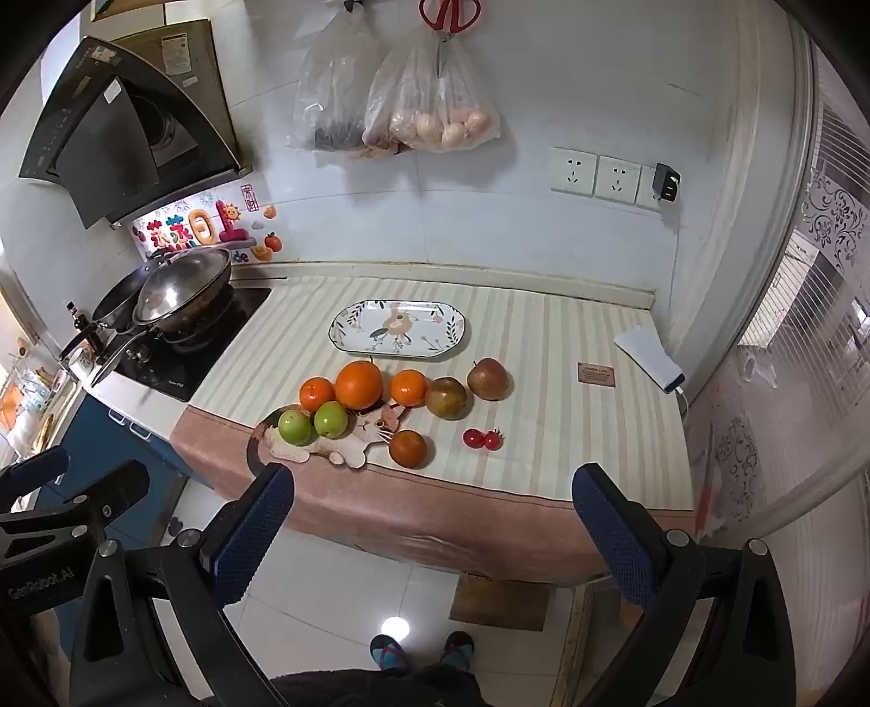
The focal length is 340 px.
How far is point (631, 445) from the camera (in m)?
0.480
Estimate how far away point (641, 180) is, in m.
0.481
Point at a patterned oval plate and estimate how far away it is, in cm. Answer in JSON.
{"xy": [376, 327], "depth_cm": 70.3}
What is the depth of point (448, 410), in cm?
52.1
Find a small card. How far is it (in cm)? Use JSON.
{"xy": [587, 374], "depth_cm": 58.4}
